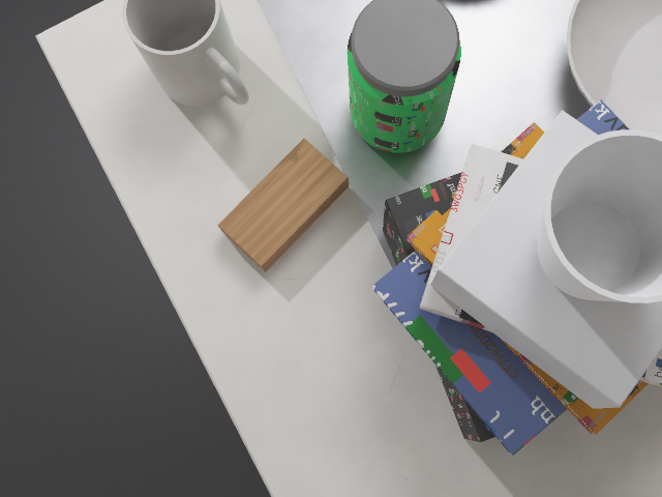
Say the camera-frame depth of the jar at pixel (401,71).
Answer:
I'd say 21.8 inches.
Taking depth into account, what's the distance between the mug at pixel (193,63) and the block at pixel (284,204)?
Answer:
~5.1 inches
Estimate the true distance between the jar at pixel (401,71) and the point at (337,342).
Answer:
Around 8.8 inches, point to point.
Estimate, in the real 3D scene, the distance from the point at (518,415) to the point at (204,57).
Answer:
Around 13.8 inches.
